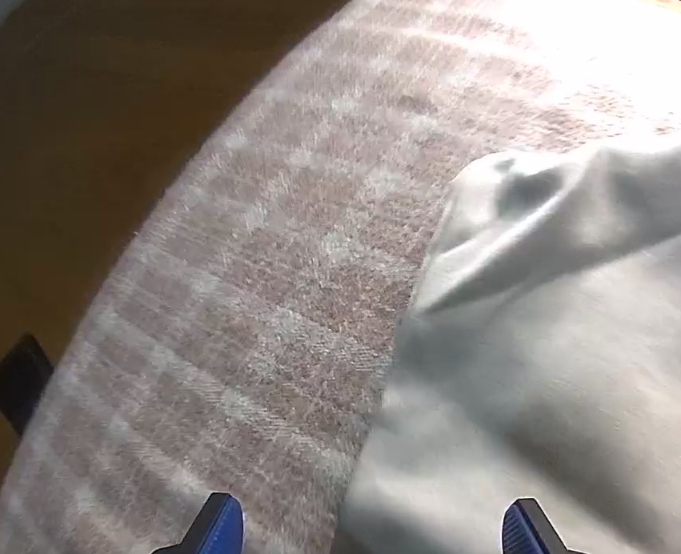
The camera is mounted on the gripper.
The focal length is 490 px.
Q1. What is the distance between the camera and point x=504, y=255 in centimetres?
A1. 15.5cm.

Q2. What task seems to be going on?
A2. A robot gripper seems to be about to handle a piece of cloth, perhaps to fold or straighten it.

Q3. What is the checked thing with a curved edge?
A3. A checked cloth or blanket covering a rounded surface

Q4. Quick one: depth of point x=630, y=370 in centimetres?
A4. 12.7cm.

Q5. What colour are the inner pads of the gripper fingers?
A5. The inner pads of the gripper fingers are blue.

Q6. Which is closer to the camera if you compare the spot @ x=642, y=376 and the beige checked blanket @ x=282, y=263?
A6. The spot @ x=642, y=376.

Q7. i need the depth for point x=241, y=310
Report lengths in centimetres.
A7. 20.8cm.

